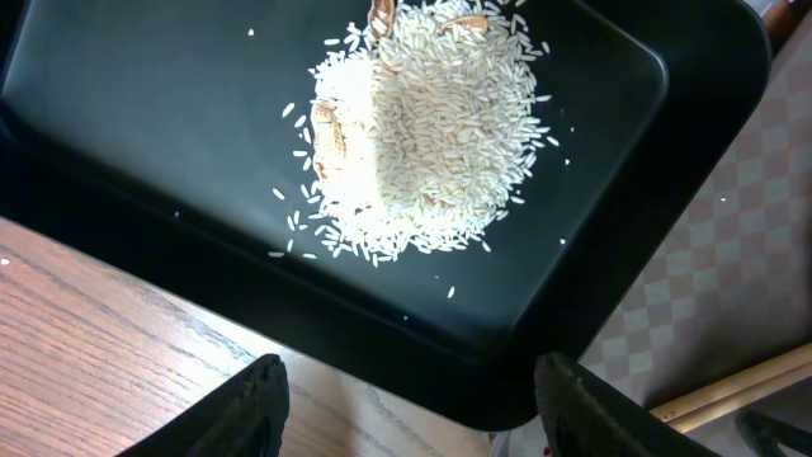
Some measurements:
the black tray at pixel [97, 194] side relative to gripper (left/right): Left.
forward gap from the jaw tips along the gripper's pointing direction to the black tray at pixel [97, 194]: 93 millimeters.
